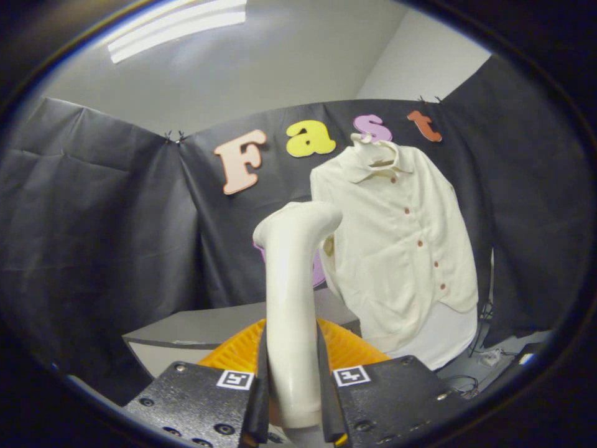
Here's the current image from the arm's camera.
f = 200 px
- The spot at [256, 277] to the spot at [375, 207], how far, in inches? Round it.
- 24 inches
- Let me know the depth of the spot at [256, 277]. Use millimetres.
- 835 millimetres
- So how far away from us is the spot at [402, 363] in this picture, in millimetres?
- 59 millimetres
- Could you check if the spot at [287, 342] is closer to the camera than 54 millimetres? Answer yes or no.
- no
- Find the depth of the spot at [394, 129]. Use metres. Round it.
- 0.93 metres
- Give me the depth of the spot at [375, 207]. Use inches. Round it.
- 19 inches
